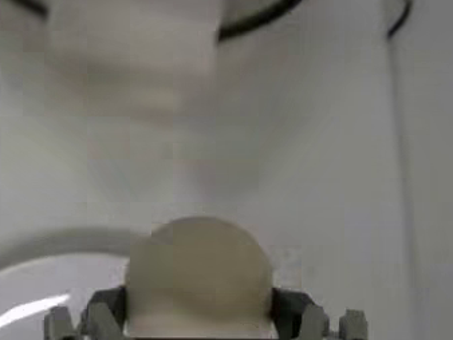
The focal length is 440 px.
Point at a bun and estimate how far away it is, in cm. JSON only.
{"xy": [197, 271], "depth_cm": 21.3}
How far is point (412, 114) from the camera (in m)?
0.46
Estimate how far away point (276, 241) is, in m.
0.44
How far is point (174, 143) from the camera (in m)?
0.43
